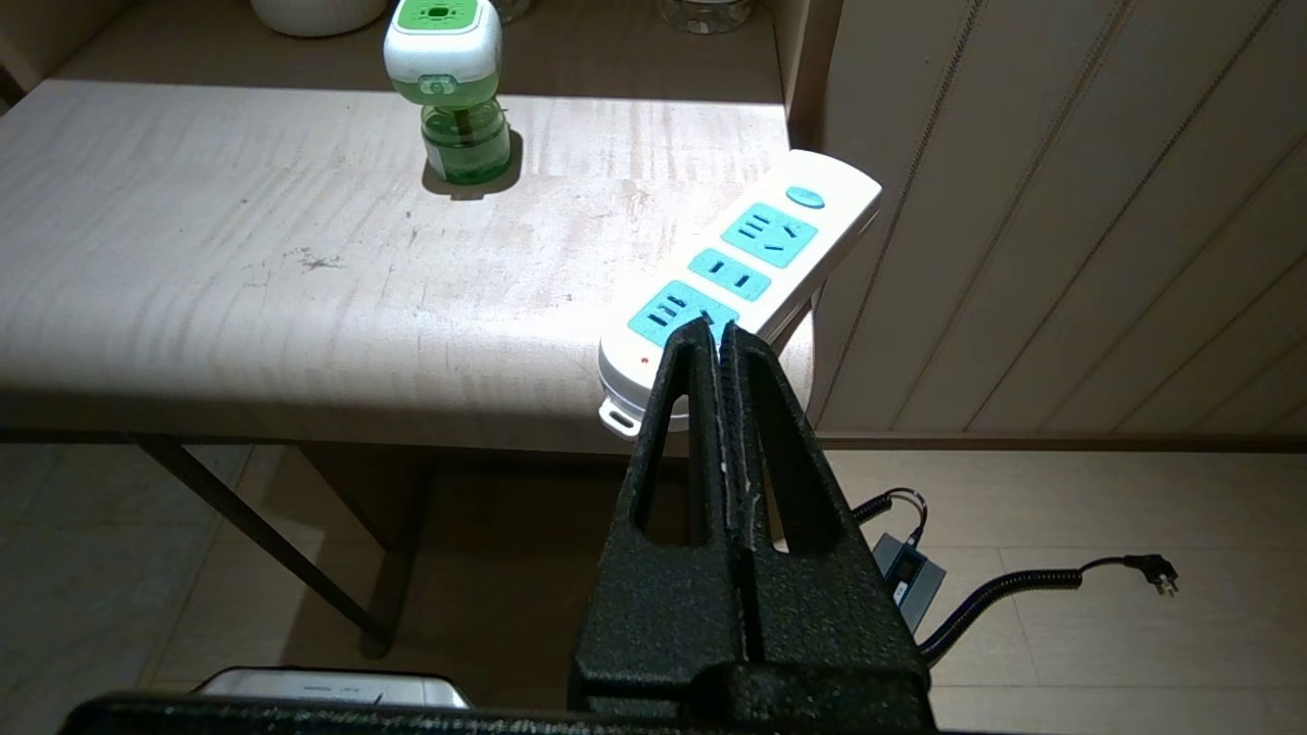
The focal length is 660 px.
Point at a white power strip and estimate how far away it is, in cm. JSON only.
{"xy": [745, 276], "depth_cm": 27.1}
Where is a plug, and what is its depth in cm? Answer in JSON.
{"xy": [1153, 576], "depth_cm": 99.0}
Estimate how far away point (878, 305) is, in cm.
85.2
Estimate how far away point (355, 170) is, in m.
0.362
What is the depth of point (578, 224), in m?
0.338
